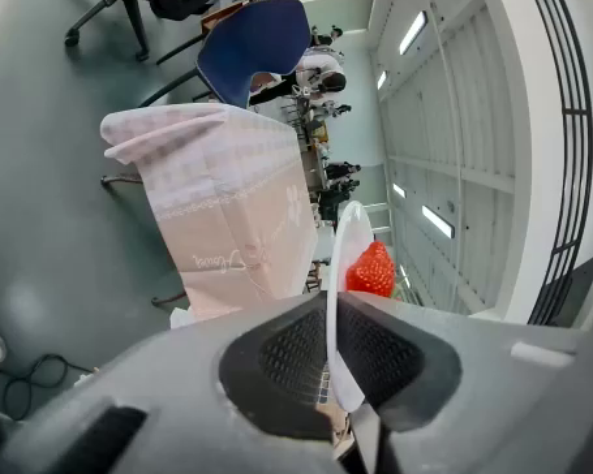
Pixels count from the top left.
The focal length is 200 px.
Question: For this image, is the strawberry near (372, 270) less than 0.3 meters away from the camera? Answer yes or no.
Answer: yes

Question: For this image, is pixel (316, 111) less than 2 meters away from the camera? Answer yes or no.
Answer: no

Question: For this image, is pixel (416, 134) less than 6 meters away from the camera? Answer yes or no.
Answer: yes

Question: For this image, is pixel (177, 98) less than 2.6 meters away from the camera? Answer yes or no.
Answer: yes

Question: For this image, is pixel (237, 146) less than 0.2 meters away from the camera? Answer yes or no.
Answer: no

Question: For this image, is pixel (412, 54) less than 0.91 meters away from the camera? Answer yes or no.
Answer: no

